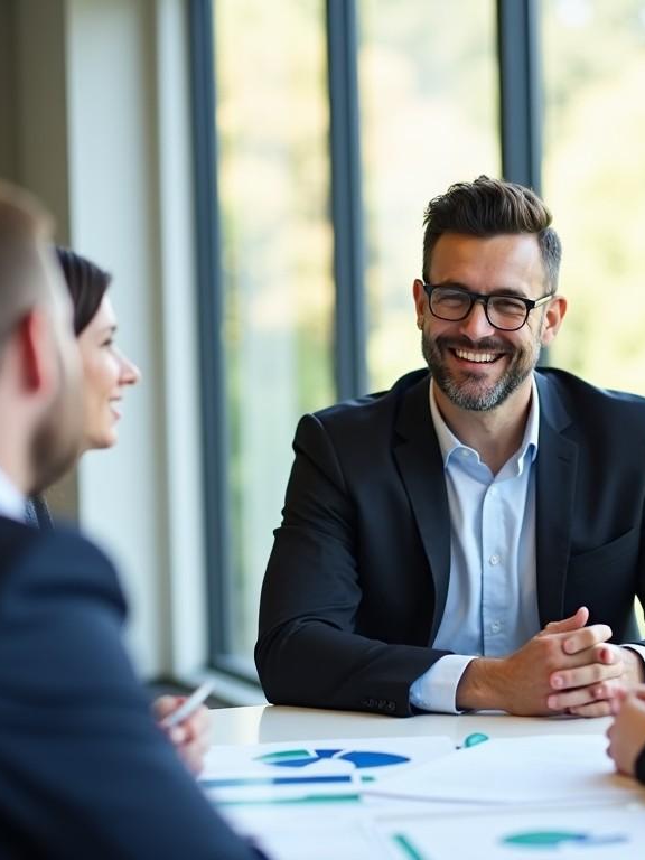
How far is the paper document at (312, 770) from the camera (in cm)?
260.9
